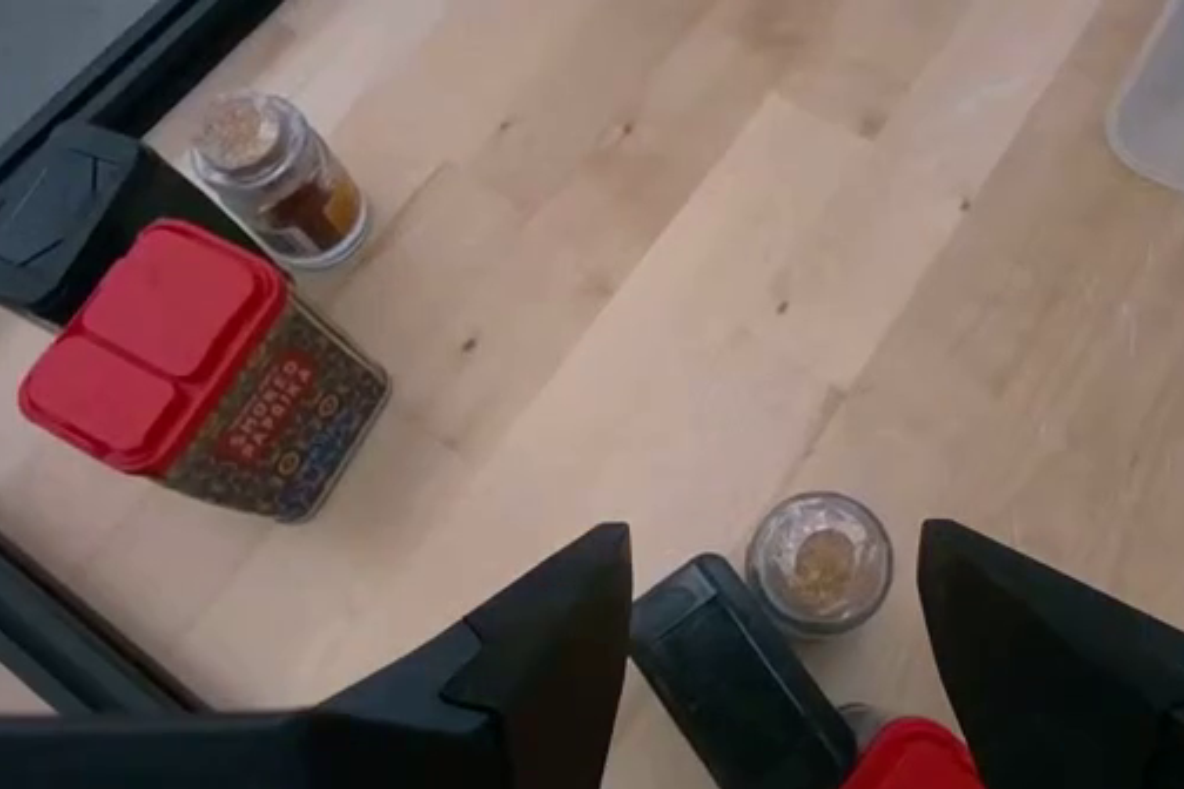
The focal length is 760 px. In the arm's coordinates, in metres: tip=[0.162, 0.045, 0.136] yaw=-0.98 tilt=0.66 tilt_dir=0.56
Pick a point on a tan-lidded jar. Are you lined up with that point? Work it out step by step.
Tan-lidded jar: pixel (823, 560)
Going straight down, the gripper lands at: (733, 605)
Offset right in the image ≈ 0.026 m
Offset up in the image ≈ 0.014 m
Image right, in the arm's axes = (cos(yaw), sin(yaw)) = (cos(-0.98), sin(-0.98)) = (0.557, -0.830)
Image up, in the arm's axes = (-sin(yaw), cos(yaw)) = (0.830, 0.557)
Move = offset right * image right + offset up * image up = 0.026 * (0.557, -0.830) + 0.014 * (0.830, 0.557) = (0.026, -0.014) m
Goal = tip + move = (0.162, 0.045) + (0.026, -0.014) = (0.188, 0.031) m
Distance to move = sqrt(0.026^2 + (-0.014)^2) = 0.030 m
Lined up (within 0.02 m)? 0.030 >= 0.02, so no
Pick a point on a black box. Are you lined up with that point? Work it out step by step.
Black box: pixel (736, 691)
Going straight down, the gripper lands at: (733, 605)
Offset right in the image ≈ 0.001 m
Offset up in the image ≈ -0.019 m
Image right, in the arm's axes = (cos(yaw), sin(yaw)) = (cos(-0.98), sin(-0.98)) = (0.557, -0.830)
Image up, in the arm's axes = (-sin(yaw), cos(yaw)) = (0.830, 0.557)
Move = offset right * image right + offset up * image up = 0.001 * (0.557, -0.830) + (-0.019) * (0.830, 0.557) = (-0.015, -0.011) m
Goal = tip + move = (0.162, 0.045) + (-0.015, -0.011) = (0.147, 0.034) m
Distance to move = sqrt((-0.015)^2 + (-0.011)^2) = 0.019 m
Lined up (within 0.02 m)? 0.019 < 0.02, so yes
